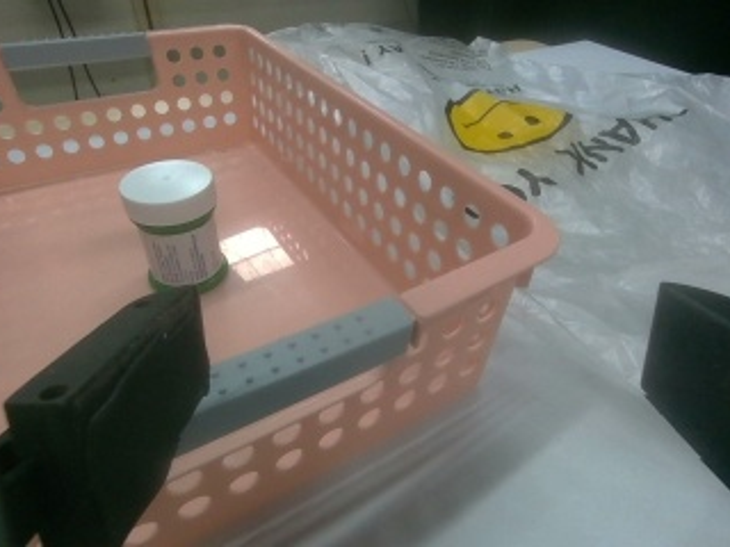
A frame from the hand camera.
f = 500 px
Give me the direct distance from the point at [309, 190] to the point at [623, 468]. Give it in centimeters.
22.3 cm.
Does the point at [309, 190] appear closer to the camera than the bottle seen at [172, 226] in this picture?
No.
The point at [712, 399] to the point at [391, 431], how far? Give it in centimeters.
12.9 cm.
